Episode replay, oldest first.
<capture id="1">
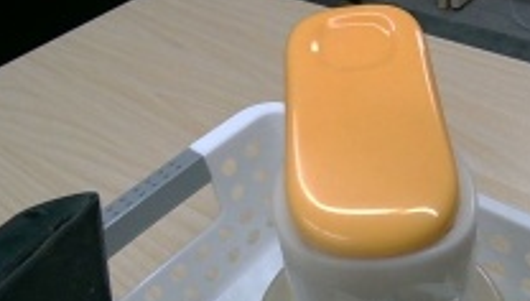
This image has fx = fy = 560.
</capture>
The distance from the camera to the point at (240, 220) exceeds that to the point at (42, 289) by 19 centimeters.
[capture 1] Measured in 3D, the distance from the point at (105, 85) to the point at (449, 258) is 41 centimeters.
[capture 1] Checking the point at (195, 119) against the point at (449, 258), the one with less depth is the point at (449, 258).
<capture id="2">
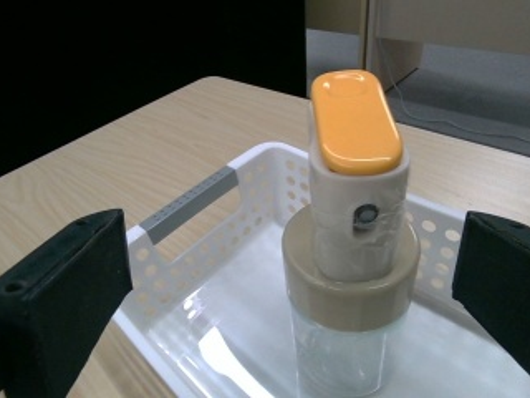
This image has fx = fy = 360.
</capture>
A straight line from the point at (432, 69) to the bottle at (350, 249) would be 230 centimeters long.
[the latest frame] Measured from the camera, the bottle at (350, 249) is 13 centimeters away.
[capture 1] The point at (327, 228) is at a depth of 8 centimeters.
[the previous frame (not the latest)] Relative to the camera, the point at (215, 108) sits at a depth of 40 centimeters.
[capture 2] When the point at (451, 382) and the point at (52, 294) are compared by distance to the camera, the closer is the point at (52, 294).
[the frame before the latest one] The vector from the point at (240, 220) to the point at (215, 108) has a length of 15 centimeters.
